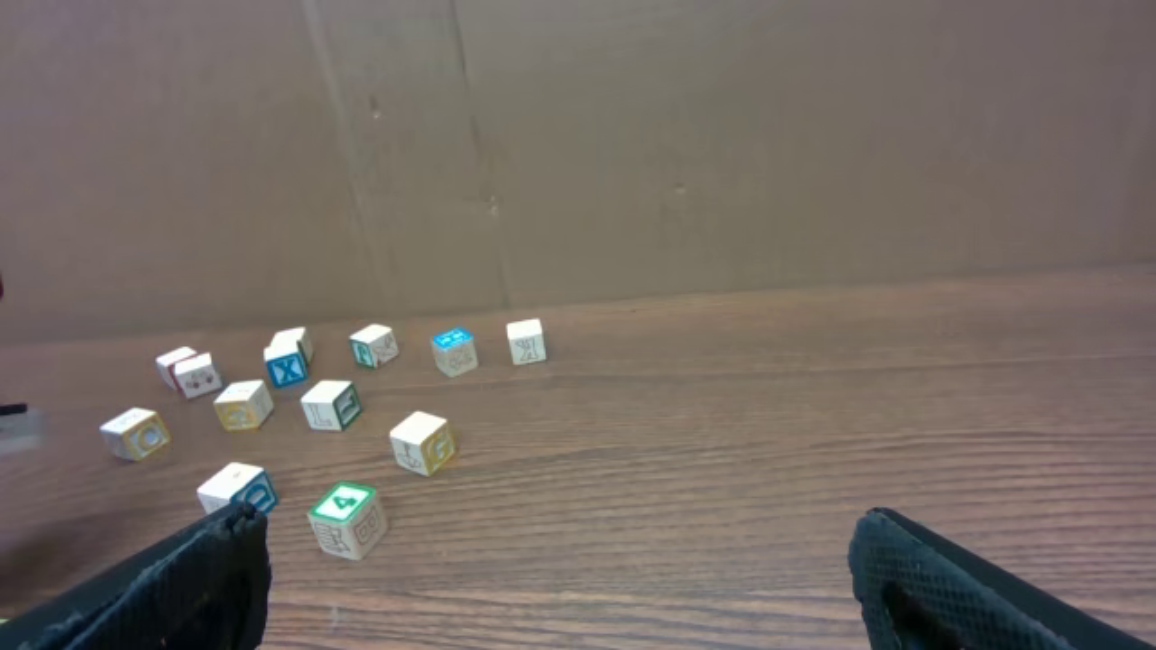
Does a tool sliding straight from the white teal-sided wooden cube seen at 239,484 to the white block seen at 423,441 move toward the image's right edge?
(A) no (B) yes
(B)
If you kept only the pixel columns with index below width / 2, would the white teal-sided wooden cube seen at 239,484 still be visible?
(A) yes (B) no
(A)
